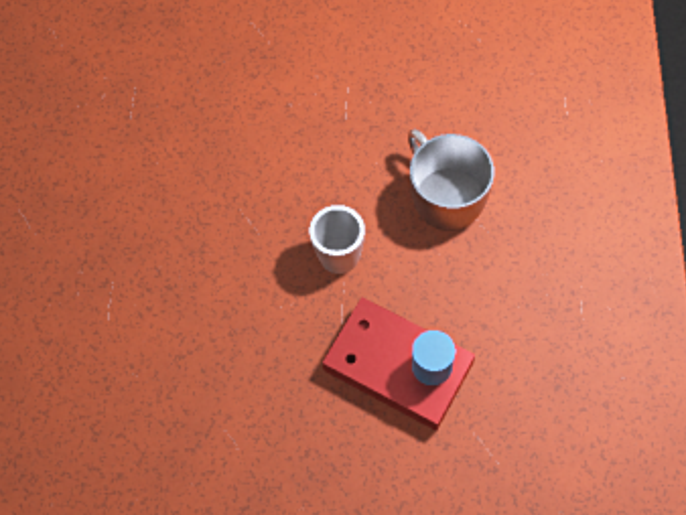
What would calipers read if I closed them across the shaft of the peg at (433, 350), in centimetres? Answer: 4.2 cm
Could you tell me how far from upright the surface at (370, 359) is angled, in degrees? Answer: 90 deg
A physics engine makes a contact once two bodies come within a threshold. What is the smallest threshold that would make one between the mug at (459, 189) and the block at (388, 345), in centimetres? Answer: 11.3 cm
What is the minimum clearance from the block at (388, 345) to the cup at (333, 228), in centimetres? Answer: 3.8 cm
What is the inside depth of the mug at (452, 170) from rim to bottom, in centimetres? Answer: 6.5 cm
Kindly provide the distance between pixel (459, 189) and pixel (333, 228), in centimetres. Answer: 15.1 cm
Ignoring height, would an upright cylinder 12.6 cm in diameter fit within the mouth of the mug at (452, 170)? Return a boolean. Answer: False
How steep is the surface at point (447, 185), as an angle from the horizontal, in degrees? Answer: 0 deg
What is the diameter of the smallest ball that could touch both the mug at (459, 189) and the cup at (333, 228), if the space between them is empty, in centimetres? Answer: 6.5 cm
